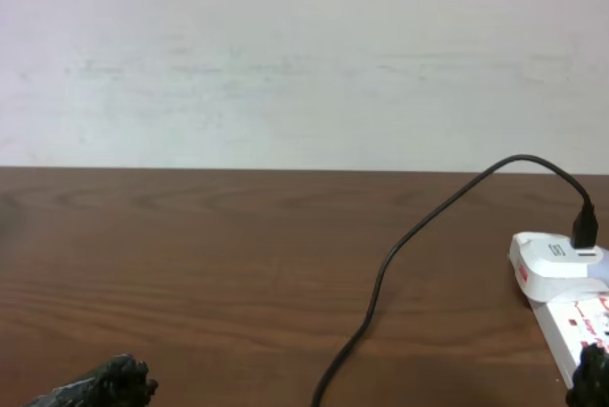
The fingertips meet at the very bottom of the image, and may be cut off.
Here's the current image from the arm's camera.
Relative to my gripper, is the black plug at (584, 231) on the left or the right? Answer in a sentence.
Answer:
Horizontally, the black plug at (584, 231) is offset from the gripper to the right.
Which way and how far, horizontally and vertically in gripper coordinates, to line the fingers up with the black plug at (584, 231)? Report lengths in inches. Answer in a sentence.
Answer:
The sideways and vertical offset from the gripper's axis to the black plug at (584, 231) is 7.0 in right and 2.4 in down.
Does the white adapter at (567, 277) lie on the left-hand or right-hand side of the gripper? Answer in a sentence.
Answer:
To reach the white adapter at (567, 277), the hand has to go right.
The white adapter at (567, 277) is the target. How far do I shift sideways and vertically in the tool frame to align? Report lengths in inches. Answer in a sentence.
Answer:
To center the white adapter at (567, 277) on the tool axis, the gripper moves 6.3 in right and 3.5 in down.
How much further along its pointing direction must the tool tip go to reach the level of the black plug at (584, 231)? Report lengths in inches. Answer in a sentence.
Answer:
Counting only the direction the gripper points, the black plug at (584, 231) is ahead of the jaw tips by 9.0 in.
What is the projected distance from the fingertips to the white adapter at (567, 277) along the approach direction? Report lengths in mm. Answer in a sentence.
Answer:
The forward distance from the fingertips along the gripper's axis to the white adapter at (567, 277) is 207 mm.
